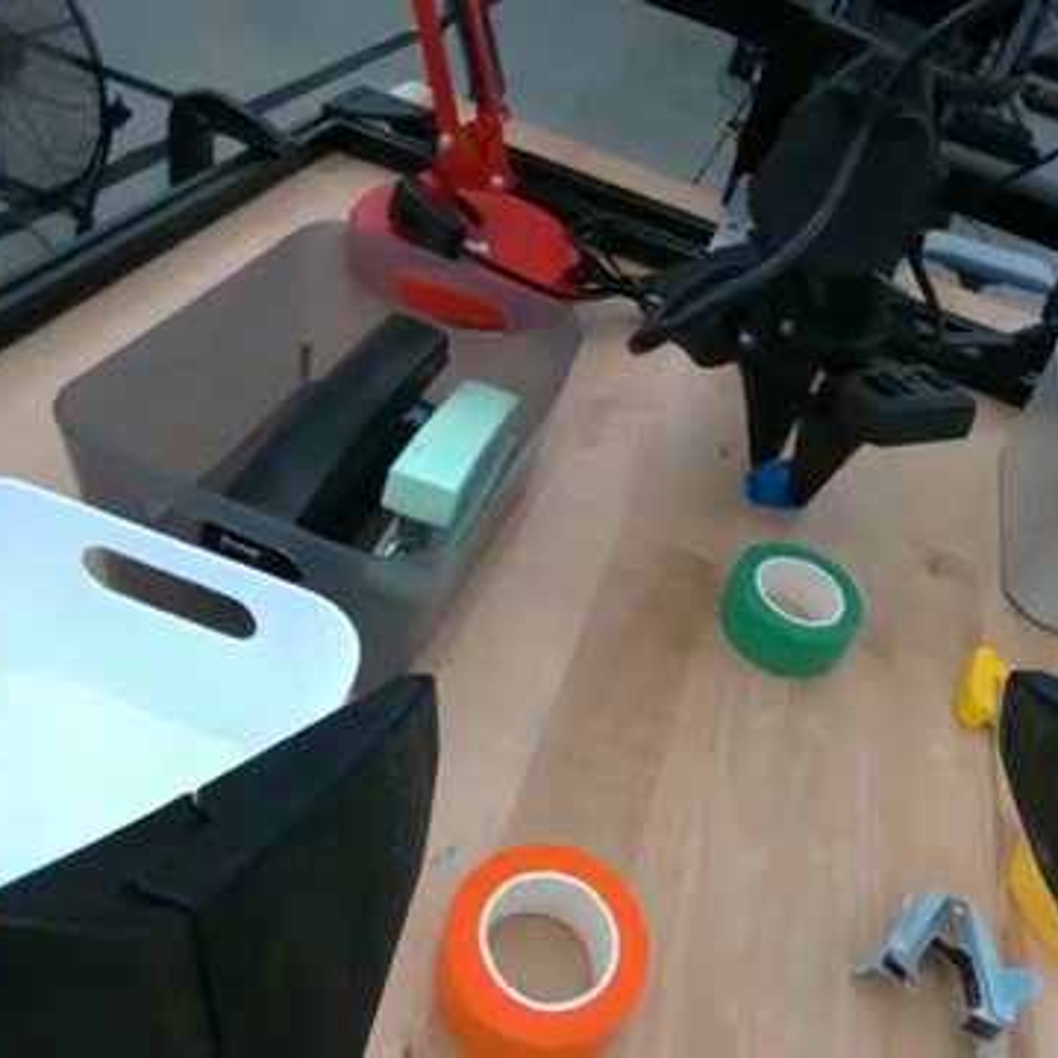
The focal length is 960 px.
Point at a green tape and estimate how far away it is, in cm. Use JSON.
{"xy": [792, 601], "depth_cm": 43.3}
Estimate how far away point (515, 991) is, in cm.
29.1
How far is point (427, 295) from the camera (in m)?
0.455
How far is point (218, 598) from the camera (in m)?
0.294
